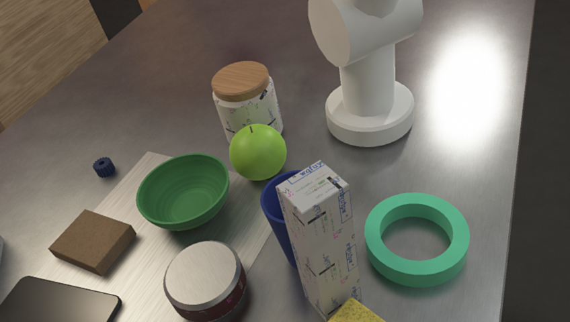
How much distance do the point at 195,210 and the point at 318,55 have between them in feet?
1.247

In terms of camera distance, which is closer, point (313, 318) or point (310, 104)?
point (313, 318)

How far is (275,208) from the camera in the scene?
1.621 ft

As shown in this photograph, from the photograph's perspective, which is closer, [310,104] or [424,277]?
[424,277]

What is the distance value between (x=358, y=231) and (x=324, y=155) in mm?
139

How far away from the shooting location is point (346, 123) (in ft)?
2.046

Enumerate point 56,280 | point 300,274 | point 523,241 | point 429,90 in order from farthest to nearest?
point 523,241 > point 429,90 > point 56,280 > point 300,274

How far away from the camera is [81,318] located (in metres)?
0.507

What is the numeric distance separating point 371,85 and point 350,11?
0.372 feet

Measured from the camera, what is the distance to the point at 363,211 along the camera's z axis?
55.7cm

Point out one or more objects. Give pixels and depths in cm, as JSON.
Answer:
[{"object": "gear", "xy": [103, 167], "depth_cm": 67.3}, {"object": "bowl", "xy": [183, 191], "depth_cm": 62.6}, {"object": "can", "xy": [205, 281], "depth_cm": 48.2}]

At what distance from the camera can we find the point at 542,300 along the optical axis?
107.1 cm

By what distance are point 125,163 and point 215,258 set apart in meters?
0.278

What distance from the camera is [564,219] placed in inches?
47.75

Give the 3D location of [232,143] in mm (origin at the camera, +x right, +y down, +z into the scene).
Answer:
(-68, -22, 595)

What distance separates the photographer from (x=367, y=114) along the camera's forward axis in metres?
0.623

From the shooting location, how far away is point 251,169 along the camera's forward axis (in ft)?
1.909

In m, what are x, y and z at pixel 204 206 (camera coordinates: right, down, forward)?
(-0.105, 0.060, 0.600)
